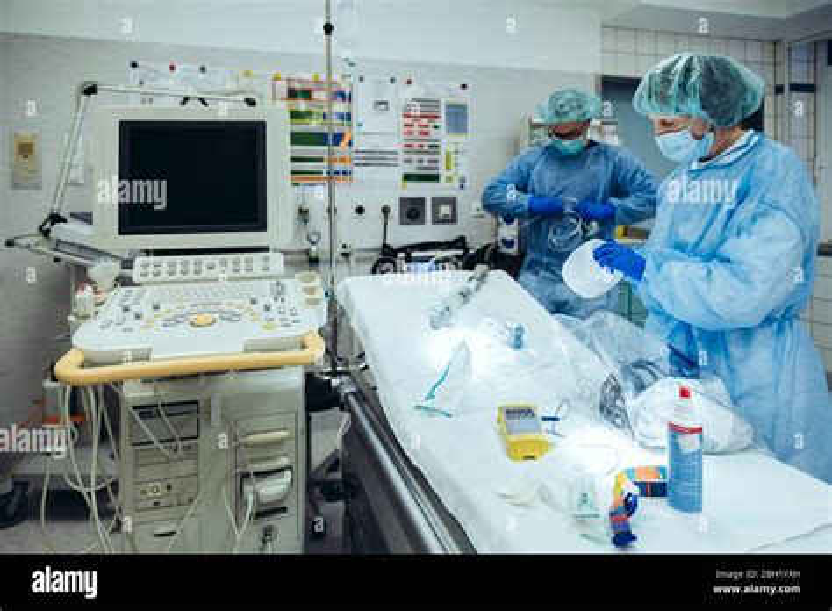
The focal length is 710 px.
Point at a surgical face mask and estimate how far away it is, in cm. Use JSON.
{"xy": [685, 144], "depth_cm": 166.5}
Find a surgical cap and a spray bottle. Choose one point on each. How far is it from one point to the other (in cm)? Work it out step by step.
Surgical cap: at (701, 88), depth ≈ 158.4 cm
Spray bottle: at (685, 455), depth ≈ 107.1 cm
Offset across the image ≈ 74.2 cm
Depth offset = 158.4 − 107.1 = 51.3 cm
Total distance = √(offset across the image² + depth offset²) = √(74.2² + 51.3²) = 90.2 cm
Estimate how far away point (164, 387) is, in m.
1.54
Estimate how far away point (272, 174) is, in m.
1.63
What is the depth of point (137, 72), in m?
2.87
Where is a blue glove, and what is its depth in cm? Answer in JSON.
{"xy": [620, 258], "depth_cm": 160.6}
